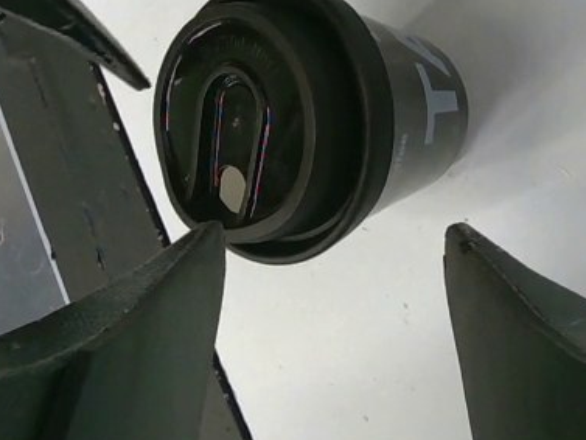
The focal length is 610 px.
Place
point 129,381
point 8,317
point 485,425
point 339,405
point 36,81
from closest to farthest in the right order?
1. point 129,381
2. point 485,425
3. point 339,405
4. point 36,81
5. point 8,317

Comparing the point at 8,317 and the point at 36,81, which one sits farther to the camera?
the point at 8,317

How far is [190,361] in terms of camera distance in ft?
0.388

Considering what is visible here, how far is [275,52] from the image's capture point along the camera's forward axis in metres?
0.158

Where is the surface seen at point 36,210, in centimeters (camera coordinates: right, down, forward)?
(-19.1, -0.8, 46.9)

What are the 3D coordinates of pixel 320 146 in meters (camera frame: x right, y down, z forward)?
(0.007, -0.019, 0.158)

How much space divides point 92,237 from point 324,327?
0.640 ft

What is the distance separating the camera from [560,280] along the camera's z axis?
228 millimetres

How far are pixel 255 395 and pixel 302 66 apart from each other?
24.1 centimetres

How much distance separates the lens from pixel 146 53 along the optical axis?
36.5 centimetres

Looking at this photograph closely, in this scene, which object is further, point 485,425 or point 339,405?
point 339,405

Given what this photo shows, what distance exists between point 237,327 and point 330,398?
2.72 inches

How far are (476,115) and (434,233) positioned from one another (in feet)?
0.178

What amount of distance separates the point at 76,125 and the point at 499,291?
0.376m

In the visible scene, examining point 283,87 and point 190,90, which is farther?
point 190,90

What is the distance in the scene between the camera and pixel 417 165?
0.194m

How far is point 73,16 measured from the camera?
6.64 inches

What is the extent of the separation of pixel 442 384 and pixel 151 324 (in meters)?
0.204

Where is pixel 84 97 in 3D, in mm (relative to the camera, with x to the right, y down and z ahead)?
(-138, -82, 408)

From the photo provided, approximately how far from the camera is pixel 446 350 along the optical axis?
0.266 m

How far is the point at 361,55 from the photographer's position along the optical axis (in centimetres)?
15.7

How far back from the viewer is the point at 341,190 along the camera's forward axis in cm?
16.7

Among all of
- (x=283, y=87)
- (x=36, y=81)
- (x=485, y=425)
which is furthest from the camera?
(x=36, y=81)
